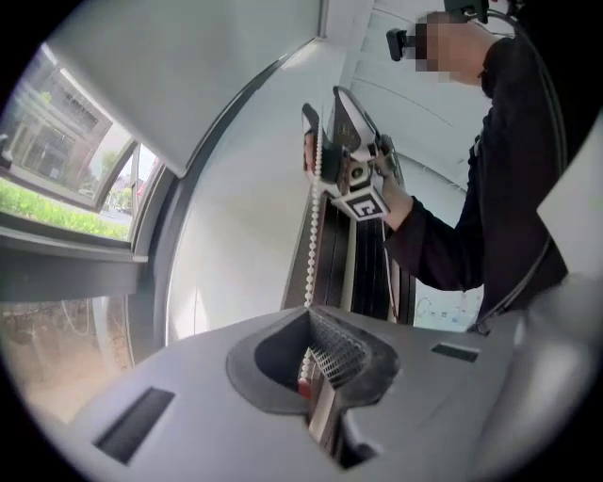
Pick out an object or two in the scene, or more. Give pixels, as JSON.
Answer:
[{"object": "bead chain", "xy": [313, 238]}]

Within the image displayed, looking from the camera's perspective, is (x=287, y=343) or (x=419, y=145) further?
(x=419, y=145)

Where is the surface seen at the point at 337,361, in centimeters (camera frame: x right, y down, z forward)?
(2.2, 7.7, 7.3)

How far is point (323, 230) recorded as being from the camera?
308 mm

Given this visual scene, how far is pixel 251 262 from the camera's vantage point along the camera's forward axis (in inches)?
9.17

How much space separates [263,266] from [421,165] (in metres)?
2.44

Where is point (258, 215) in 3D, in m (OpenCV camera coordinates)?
(-0.079, -0.045, 0.247)

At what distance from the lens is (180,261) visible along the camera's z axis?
8.90 inches

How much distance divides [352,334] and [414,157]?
2.27 meters

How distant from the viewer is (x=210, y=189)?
0.829ft

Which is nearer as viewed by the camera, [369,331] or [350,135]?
[369,331]

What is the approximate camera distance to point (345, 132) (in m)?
0.36

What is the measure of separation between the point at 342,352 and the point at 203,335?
80 millimetres

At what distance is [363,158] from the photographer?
0.614 ft

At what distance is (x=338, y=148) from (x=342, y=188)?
7.1 cm

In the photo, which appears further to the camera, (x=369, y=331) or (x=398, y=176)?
(x=398, y=176)

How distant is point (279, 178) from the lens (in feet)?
0.85

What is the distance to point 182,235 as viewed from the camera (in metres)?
0.23
